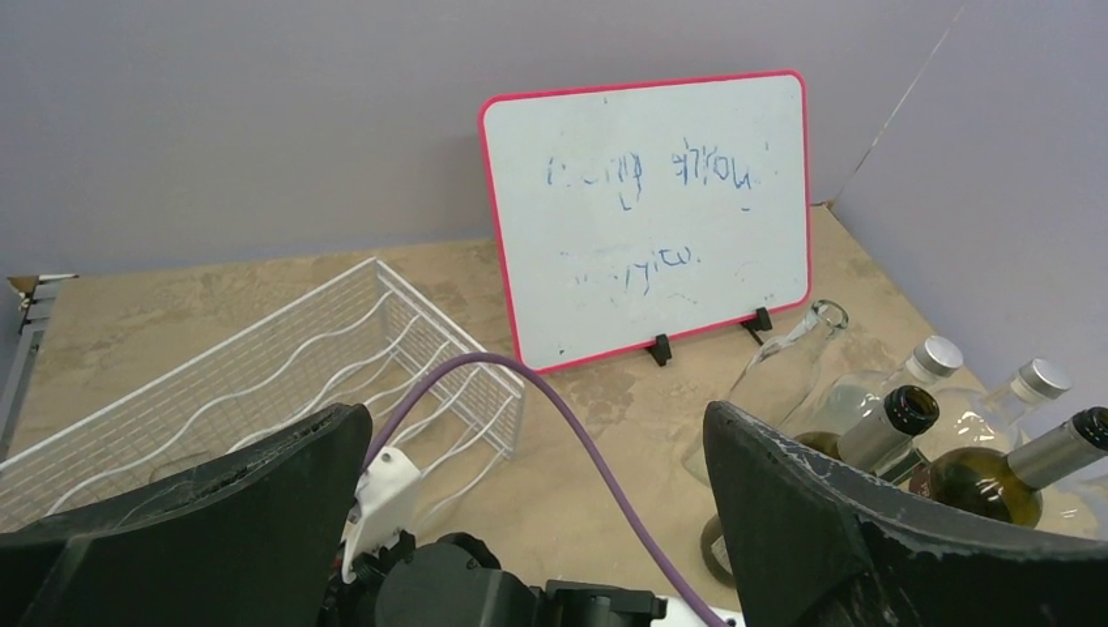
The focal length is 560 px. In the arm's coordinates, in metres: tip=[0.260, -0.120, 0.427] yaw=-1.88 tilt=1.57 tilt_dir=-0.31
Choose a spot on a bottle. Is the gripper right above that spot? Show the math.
Bottle: at (987, 482)
Spot straight below the gripper: (491, 596)
Gap right in the image ≈ 0.362 m
Gap up in the image ≈ 0.105 m
Image right, in the arm's axes = (cos(yaw), sin(yaw)) = (cos(-1.88), sin(-1.88)) = (-0.304, -0.953)
Image up, in the arm's axes = (-sin(yaw), cos(yaw)) = (0.953, -0.304)
Move = gap right · image right + gap up · image up = 0.362 · (-0.304, -0.953) + 0.105 · (0.953, -0.304) = (-0.010, -0.377) m
New position = tip + move = (0.260, -0.120) + (-0.010, -0.377) = (0.250, -0.497) m
Length of the move = √((-0.010)² + (-0.377)²) = 0.377 m
Lined up (within 0.02 m)? 0.377 ≥ 0.02, so no
